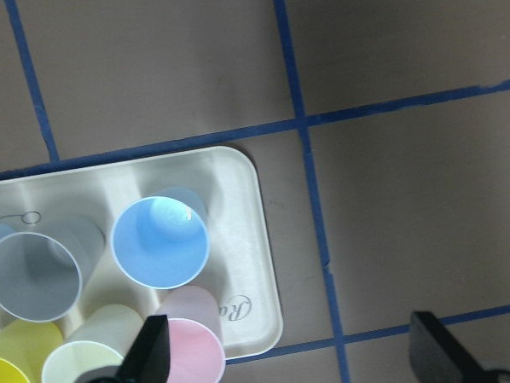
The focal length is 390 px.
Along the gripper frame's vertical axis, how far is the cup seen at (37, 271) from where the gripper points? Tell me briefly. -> Move the gripper 5.1 cm down.
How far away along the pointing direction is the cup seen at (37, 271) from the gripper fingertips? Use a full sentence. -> In the pointing direction, the distance still to close between the jaws and the cup seen at (37, 271) is 20.6 cm.
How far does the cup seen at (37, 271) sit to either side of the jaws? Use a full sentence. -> The horizontal offset in the image from the tool tip to the cup seen at (37, 271) is 21.9 cm left.
